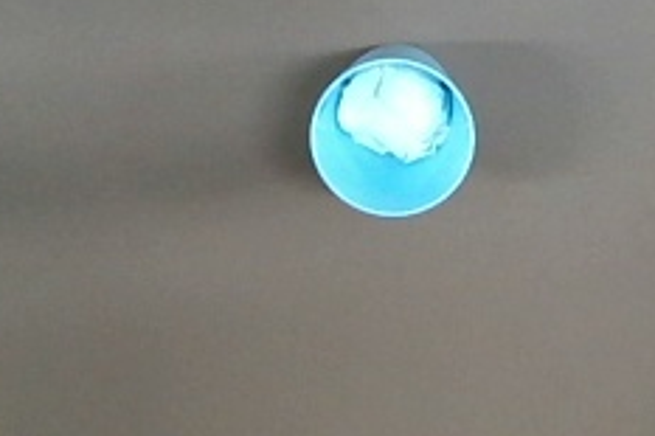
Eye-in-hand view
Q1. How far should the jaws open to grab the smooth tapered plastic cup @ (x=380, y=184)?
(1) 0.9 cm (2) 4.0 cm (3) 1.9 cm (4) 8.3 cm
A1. (4)

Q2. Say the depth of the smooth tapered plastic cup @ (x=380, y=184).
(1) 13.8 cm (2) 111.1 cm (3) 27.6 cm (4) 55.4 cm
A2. (4)

